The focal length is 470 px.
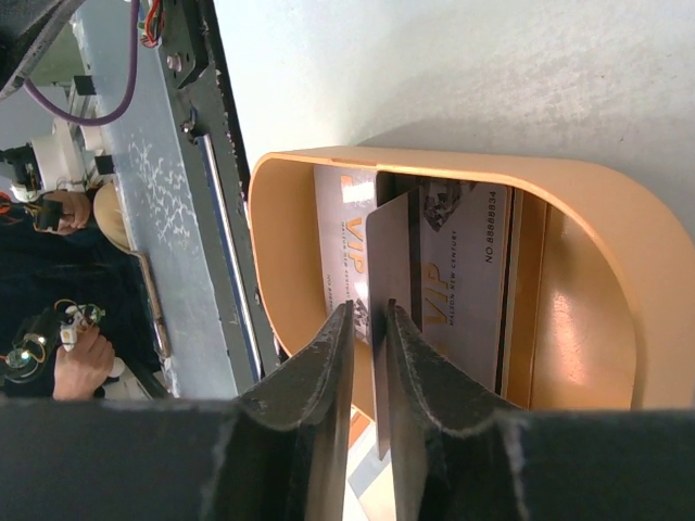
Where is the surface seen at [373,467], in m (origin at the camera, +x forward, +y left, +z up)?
(0.260, -0.014, -0.115)

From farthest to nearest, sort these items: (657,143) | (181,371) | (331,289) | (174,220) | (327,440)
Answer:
(181,371)
(174,220)
(331,289)
(657,143)
(327,440)

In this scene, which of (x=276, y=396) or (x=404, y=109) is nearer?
(x=276, y=396)

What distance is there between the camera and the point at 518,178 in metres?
0.108

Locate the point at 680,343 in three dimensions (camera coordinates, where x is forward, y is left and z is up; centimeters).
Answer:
(9.5, -7.1, -1.8)

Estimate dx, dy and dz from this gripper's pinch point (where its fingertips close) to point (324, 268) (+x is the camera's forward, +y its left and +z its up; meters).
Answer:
(0.095, 0.019, 0.013)

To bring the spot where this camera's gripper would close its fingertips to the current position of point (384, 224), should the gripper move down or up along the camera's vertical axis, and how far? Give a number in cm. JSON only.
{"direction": "up", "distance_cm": 2.9}

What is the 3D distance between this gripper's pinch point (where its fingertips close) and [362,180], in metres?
0.067

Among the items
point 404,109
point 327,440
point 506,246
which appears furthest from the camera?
point 404,109

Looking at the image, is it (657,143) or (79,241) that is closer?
(657,143)

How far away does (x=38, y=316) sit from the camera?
3.251ft

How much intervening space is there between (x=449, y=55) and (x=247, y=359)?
330 mm

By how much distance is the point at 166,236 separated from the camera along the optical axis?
1.870ft

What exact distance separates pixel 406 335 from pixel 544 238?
0.204ft

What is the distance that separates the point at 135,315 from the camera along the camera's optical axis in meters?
1.092

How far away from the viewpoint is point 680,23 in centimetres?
10.5

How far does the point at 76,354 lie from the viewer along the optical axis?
36.84 inches

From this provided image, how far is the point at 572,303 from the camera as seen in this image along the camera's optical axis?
142mm

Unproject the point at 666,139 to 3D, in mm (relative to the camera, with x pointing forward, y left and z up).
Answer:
(113, -81, 31)

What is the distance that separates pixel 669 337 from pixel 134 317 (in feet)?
3.779

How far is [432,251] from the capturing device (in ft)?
0.586

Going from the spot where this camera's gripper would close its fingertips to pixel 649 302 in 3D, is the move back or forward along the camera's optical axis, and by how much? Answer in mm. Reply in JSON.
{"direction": "back", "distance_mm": 61}

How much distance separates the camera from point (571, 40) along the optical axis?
12.7 centimetres

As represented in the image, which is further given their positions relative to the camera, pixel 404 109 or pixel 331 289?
pixel 331 289

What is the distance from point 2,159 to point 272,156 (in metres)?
1.021

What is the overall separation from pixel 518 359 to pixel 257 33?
0.777 feet

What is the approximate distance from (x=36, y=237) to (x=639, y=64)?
4.086 feet
